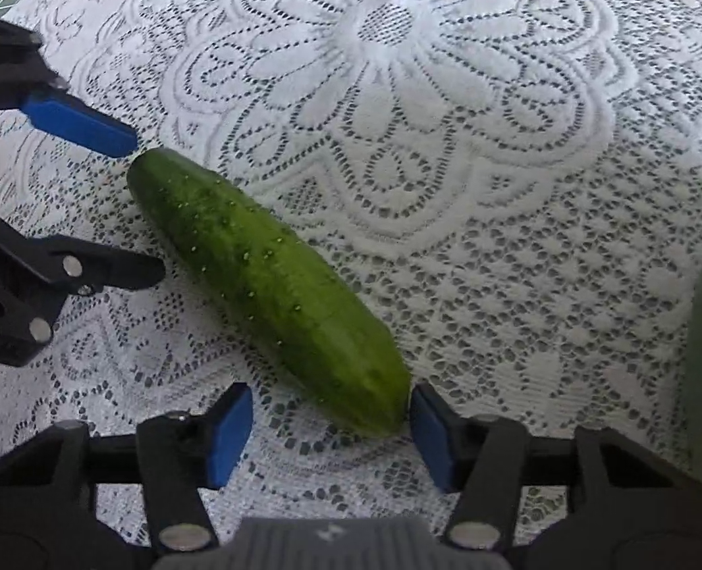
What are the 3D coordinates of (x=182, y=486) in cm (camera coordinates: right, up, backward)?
(-2.6, -3.1, -6.8)

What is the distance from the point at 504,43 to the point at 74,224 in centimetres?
24.5

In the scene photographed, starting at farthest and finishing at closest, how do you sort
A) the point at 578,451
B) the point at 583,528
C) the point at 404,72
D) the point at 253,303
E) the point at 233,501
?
1. the point at 404,72
2. the point at 233,501
3. the point at 253,303
4. the point at 578,451
5. the point at 583,528

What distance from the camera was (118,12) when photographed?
1.011 feet

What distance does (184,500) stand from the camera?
65mm

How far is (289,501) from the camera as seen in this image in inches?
6.57

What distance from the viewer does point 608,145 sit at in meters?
0.192

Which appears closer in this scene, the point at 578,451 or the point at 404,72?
the point at 578,451

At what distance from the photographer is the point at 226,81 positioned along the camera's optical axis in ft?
0.814

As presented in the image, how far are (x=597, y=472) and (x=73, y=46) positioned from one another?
0.410 m

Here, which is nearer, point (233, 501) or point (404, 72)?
point (233, 501)

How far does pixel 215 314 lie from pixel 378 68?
14.2cm

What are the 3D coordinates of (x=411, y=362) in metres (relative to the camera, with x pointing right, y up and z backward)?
(0.022, -0.028, -0.177)

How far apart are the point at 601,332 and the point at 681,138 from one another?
0.107 meters

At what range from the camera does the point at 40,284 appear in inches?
4.99

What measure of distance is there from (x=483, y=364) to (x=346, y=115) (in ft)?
0.420

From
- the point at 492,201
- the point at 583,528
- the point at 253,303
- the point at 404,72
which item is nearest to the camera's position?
the point at 583,528

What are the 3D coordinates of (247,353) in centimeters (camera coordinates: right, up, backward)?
(-4.0, -2.7, -19.0)

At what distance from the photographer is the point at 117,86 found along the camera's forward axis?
0.271m

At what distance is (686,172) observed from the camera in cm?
17.9

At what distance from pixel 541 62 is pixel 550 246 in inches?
4.06

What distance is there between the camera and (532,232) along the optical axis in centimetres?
18.5

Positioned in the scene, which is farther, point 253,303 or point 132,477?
point 253,303
